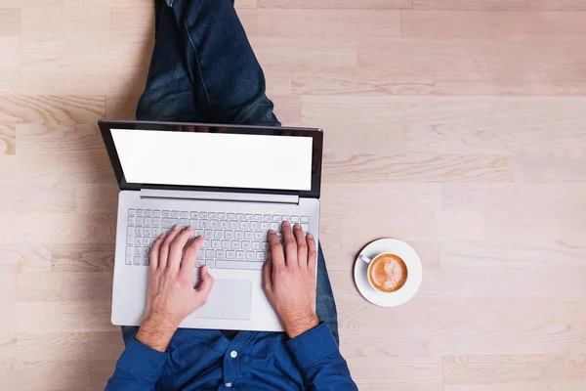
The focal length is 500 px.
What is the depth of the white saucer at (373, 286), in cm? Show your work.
Endpoints: (352, 272), (422, 272)
Physical size ≈ 16.7 cm
Apparent size = 422 − 352 = 70 px
Depth = focal length × physical size / apparent size = 500 × 16.7 / 70 = 119.3 cm
